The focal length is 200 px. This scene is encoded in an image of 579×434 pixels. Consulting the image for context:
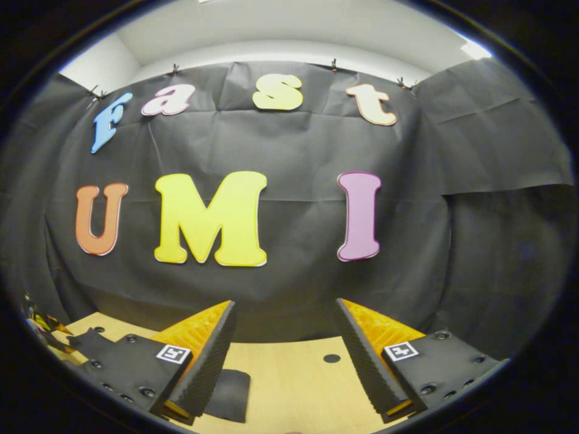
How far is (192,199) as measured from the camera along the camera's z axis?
0.57 meters

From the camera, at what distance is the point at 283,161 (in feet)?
2.07

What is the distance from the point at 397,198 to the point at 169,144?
2.833ft

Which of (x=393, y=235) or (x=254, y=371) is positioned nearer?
(x=254, y=371)

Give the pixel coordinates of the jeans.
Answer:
(230, 395)

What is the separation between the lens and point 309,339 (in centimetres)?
64.5

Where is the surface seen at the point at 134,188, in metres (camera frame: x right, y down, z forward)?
(-0.549, -0.120, 0.535)

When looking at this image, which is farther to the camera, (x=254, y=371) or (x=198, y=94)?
(x=198, y=94)

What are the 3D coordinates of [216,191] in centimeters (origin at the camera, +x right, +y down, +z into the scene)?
(-22.8, -9.3, 58.4)

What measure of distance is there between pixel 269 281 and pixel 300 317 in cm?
20.4

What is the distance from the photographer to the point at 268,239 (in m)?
0.60

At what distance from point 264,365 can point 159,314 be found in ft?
1.46

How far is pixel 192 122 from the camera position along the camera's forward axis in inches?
23.15

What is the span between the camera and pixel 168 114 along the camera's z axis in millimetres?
567

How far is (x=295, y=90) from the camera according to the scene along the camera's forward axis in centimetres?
67.3

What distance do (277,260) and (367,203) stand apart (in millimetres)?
367

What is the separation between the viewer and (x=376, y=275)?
25.25 inches
